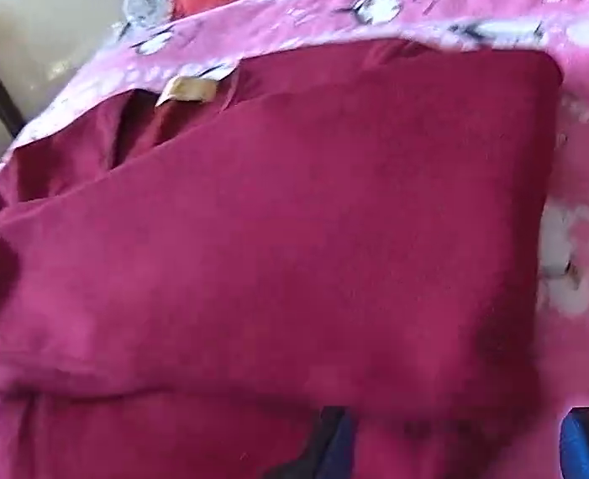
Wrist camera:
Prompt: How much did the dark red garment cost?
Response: Can't tell from the photo

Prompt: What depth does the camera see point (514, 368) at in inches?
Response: Depth: 5.5 inches.

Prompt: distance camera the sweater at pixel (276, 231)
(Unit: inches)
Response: It's about 7.8 inches away.

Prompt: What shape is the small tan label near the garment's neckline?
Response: Roughly rectangular

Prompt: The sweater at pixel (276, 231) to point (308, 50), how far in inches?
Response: Estimated: 5.2 inches.

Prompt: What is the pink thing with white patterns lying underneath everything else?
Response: A patterned cloth

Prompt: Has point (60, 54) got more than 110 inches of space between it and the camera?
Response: nope

